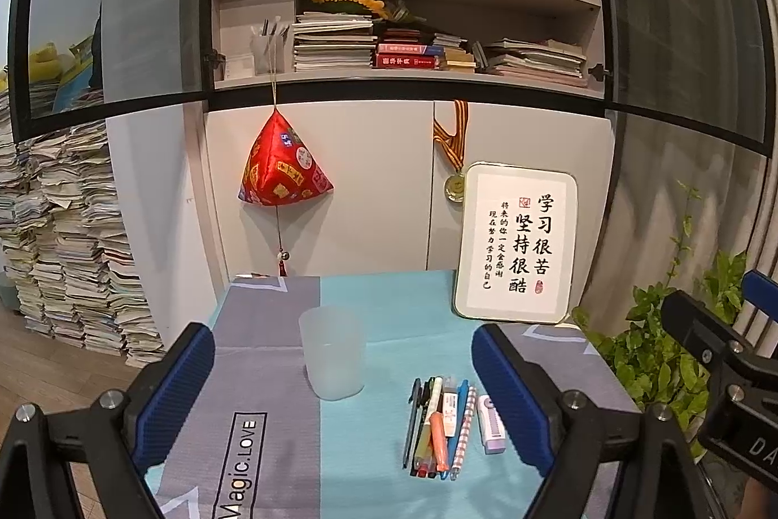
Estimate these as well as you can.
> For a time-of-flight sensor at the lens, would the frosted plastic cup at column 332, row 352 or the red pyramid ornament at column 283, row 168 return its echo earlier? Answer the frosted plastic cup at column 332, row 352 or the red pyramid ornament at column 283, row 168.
the frosted plastic cup
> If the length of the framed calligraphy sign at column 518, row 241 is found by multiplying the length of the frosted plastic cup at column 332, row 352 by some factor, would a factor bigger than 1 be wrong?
no
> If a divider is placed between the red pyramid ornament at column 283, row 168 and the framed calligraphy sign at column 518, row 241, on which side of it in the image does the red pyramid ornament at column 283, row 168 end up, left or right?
left
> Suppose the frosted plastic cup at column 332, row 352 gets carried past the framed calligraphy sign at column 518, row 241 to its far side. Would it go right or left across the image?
right
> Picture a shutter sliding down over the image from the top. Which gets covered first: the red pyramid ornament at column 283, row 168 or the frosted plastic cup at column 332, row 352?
the red pyramid ornament
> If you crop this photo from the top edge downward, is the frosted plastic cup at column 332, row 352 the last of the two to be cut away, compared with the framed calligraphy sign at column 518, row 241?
yes
